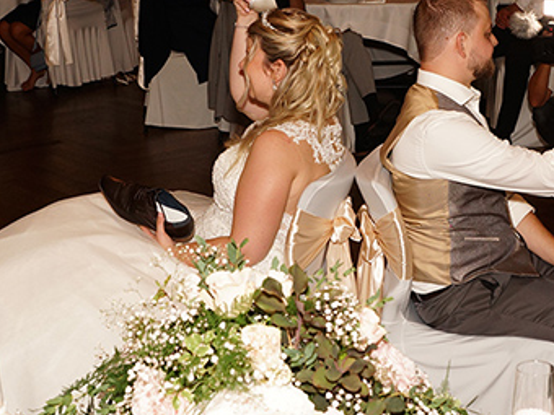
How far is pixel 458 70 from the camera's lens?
2.68 metres

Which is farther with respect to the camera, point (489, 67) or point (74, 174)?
point (74, 174)

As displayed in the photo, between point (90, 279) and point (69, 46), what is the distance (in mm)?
5785

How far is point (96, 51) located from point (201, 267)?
7432mm

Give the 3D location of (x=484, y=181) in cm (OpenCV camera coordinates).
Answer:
(47, -6, 256)

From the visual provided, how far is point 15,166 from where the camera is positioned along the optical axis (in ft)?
20.4

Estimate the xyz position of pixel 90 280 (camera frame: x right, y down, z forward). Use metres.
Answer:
(-0.42, 0.16, 2.58)

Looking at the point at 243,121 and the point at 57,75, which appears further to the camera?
the point at 57,75

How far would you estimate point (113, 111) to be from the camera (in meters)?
7.58

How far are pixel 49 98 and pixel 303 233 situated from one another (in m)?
5.66

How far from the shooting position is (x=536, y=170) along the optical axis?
253 cm

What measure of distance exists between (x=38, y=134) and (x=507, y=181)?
488 centimetres

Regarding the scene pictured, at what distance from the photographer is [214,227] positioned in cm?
297

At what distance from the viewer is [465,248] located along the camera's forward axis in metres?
2.68

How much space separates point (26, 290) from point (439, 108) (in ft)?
3.37

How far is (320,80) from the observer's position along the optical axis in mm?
2807

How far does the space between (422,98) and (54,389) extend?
106cm

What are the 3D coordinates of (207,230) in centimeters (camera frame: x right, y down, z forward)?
(-18, 6, 299)

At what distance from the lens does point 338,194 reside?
2771 millimetres

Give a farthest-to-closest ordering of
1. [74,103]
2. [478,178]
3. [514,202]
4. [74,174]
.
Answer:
[74,103], [74,174], [514,202], [478,178]

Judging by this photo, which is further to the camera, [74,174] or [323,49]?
[74,174]

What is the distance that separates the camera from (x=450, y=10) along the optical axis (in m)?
2.69

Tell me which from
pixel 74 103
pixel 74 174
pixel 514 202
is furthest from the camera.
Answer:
pixel 74 103
